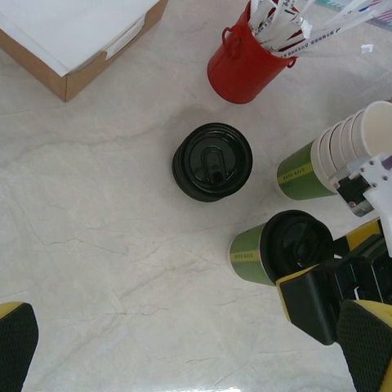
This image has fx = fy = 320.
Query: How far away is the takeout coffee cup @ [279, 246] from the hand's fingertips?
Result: Roughly 0.248 meters.
